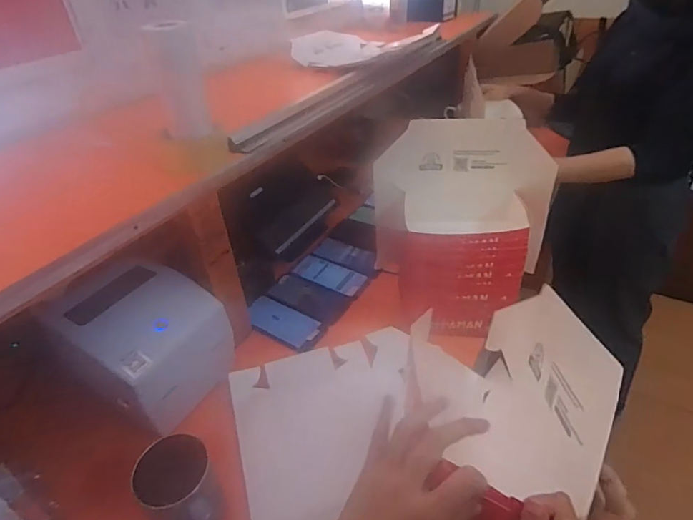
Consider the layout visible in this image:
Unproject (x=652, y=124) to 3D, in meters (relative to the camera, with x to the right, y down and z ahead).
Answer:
(0.692, -0.306, 0.965)

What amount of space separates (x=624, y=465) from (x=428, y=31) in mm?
1892

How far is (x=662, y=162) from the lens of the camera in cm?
96.7

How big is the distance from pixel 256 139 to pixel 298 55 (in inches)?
20.40

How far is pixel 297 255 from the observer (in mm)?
929

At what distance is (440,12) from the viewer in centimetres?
146.8

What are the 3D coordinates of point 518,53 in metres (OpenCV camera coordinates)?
(0.542, -0.655, 1.337)

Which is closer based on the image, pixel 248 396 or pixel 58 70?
pixel 248 396

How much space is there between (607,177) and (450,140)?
51.9 centimetres

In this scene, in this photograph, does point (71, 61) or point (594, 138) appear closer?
point (71, 61)

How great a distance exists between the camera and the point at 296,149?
39.75 inches

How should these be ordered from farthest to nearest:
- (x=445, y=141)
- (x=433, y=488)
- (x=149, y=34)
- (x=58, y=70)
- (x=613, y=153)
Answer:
1. (x=613, y=153)
2. (x=58, y=70)
3. (x=445, y=141)
4. (x=149, y=34)
5. (x=433, y=488)

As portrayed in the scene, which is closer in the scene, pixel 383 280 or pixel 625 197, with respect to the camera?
pixel 383 280

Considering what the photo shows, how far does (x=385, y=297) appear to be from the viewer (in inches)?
33.15

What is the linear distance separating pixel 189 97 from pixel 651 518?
2240 mm

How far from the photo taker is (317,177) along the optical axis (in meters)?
1.05

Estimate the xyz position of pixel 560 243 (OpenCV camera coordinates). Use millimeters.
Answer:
(570, -45, 1148)

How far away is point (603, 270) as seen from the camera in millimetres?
1121

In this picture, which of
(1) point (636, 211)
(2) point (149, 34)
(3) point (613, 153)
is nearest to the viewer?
(2) point (149, 34)

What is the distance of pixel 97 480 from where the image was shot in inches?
23.70

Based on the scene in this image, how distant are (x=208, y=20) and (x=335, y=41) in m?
0.35

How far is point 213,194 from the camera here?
618 mm

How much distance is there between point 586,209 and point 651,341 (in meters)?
1.17
